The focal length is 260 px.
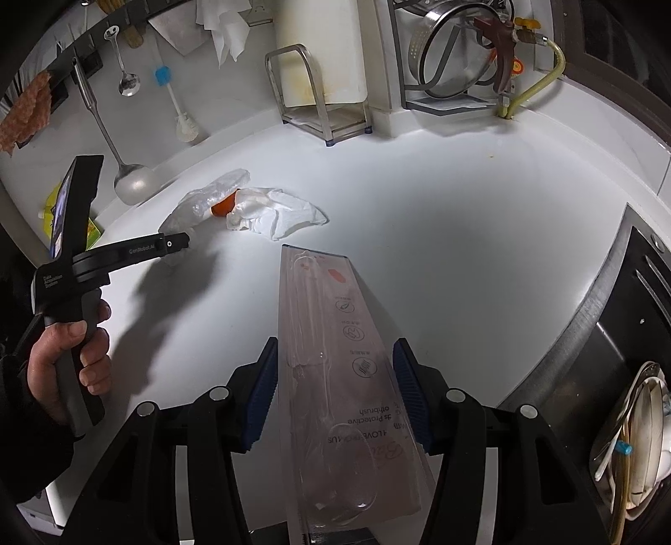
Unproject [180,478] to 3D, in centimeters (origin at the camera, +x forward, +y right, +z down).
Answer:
(11.7, -11.1, 13.6)

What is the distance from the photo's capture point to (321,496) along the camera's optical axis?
73 mm

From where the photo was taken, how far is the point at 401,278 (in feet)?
0.609

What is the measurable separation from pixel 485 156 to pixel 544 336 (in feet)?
0.849

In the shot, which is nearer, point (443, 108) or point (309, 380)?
point (309, 380)

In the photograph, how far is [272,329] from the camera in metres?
0.180

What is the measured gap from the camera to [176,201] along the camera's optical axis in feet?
1.148

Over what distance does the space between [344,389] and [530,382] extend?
0.123m

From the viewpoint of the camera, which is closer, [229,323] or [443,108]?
[229,323]

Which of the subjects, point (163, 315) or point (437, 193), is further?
point (437, 193)

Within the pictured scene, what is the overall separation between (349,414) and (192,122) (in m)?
0.550

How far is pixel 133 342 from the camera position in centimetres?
19.5

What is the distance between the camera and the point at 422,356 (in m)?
0.150

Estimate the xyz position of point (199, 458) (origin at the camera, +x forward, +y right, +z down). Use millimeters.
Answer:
(48, -35, 44)

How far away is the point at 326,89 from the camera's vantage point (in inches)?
10.42

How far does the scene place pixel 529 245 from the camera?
0.181 m

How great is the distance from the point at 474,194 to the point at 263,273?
22.3 cm

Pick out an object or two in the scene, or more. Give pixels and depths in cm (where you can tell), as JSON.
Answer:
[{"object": "sink", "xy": [621, 336]}, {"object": "cutting board", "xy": [323, 50]}, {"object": "paper towel", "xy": [281, 214], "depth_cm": 23.5}, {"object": "plastic bag", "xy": [201, 201], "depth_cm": 21.8}, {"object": "long clear toothbrush package", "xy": [336, 336]}, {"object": "counter", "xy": [482, 235], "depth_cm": 19.7}]
